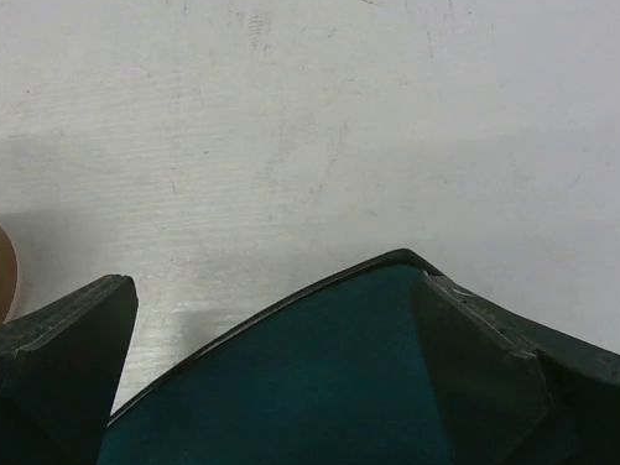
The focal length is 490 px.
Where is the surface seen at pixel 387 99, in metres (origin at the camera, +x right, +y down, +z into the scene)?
(0.033, -0.057, 0.209)

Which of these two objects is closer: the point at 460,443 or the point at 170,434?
the point at 460,443

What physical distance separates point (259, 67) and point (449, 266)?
0.118 metres

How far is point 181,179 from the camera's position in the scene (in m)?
0.200

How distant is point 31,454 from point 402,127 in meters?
0.171

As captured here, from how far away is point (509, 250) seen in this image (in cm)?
18.9

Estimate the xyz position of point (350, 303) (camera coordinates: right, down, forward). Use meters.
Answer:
(0.014, 0.024, 0.167)

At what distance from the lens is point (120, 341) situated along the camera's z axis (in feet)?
0.466

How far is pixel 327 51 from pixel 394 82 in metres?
0.033

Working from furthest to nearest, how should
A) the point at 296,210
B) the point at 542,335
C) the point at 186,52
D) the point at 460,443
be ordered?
the point at 186,52 > the point at 296,210 > the point at 460,443 > the point at 542,335

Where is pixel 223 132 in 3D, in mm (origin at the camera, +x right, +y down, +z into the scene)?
(-37, -43, 206)

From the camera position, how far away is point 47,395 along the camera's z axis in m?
0.096

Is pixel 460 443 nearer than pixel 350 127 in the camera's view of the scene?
Yes

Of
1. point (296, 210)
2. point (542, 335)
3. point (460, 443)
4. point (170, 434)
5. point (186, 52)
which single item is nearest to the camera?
point (542, 335)

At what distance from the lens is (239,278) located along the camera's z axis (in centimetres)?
18.7

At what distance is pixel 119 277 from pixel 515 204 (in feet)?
0.487

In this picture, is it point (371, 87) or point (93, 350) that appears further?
point (371, 87)

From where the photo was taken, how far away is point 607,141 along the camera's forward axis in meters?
0.201

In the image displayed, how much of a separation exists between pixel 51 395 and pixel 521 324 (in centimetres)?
10.0

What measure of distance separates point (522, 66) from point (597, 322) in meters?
0.109

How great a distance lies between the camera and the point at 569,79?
210mm

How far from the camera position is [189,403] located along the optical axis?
0.160m

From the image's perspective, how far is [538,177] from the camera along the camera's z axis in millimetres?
197
